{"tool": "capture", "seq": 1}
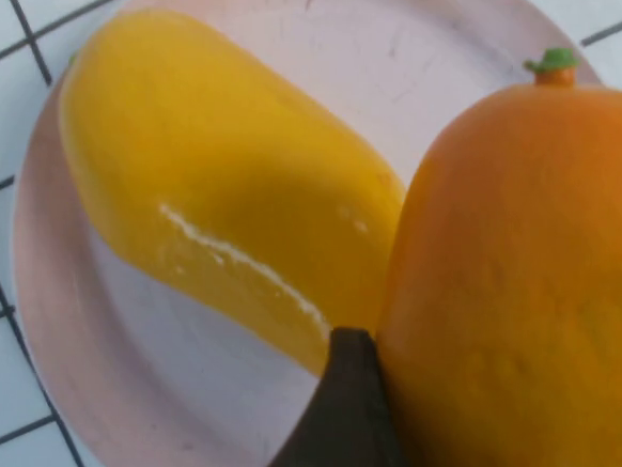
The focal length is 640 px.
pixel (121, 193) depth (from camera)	16 centimetres
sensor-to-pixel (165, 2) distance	21 centimetres
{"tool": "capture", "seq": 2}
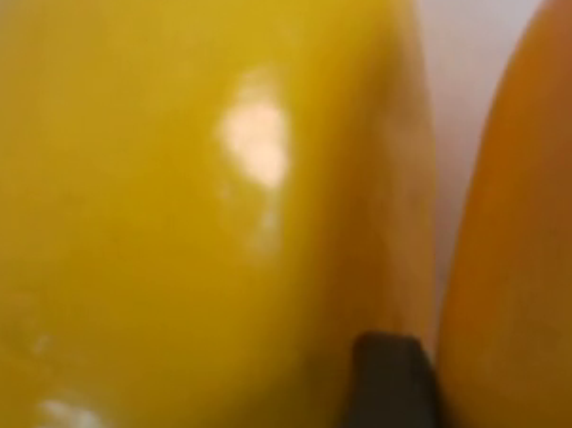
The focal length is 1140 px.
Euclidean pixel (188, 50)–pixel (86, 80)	1 centimetre
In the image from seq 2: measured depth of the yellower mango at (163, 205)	11 centimetres
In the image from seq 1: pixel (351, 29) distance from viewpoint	21 centimetres
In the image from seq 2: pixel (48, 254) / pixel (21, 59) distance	2 centimetres
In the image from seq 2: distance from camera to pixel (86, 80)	12 centimetres
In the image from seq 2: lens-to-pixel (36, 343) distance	11 centimetres
